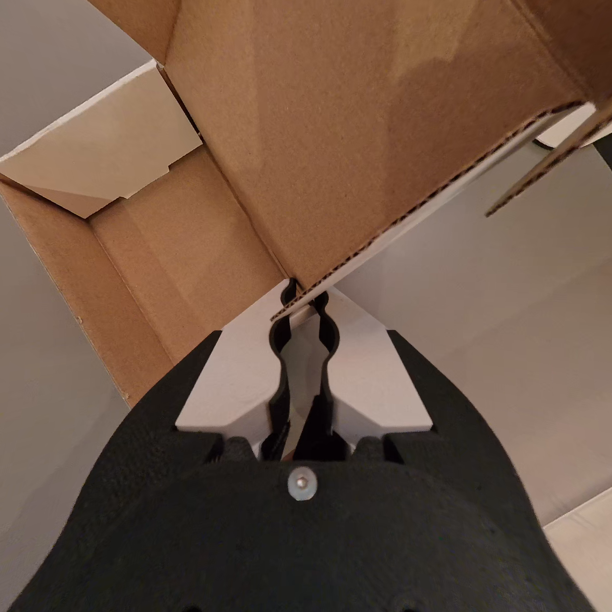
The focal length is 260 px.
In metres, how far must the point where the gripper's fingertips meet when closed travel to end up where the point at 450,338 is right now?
0.106

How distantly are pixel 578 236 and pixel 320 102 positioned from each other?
0.647 feet

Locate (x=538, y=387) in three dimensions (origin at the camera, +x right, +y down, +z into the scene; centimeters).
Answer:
(15.4, 5.4, 17.0)

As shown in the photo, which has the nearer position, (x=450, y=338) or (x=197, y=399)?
(x=197, y=399)

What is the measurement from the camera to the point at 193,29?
0.121 m

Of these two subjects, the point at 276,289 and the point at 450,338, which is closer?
the point at 276,289

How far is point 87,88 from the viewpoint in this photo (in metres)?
0.195

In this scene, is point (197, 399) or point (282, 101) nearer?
point (197, 399)

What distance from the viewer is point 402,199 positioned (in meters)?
0.087

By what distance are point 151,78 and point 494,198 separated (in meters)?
0.223

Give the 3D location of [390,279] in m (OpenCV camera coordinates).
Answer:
(0.059, -0.019, 0.178)

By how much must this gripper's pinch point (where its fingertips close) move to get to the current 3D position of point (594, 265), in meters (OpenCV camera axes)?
(0.193, -0.012, 0.020)

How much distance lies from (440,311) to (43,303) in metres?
0.284

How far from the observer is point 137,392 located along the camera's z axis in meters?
0.136

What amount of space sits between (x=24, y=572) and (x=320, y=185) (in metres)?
0.315

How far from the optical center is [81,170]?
0.157 m

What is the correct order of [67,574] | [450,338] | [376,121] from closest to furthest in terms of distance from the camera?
[67,574], [376,121], [450,338]

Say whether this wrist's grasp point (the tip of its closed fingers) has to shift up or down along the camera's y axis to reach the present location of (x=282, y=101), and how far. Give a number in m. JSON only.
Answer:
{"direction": "up", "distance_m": 0.069}

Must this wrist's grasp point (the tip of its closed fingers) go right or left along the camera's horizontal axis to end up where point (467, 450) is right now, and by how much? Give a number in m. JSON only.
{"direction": "right", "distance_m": 0.037}

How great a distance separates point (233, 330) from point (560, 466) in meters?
0.225

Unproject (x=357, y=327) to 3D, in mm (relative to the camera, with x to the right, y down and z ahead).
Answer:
(19, 8, 96)

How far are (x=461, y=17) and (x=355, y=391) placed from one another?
10.2cm

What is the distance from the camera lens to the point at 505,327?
17.3 cm

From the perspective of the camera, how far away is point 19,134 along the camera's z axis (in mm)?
195

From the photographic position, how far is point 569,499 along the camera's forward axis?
165 mm

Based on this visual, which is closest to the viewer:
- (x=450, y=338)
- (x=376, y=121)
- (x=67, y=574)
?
(x=67, y=574)

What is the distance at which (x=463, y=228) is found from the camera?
178mm
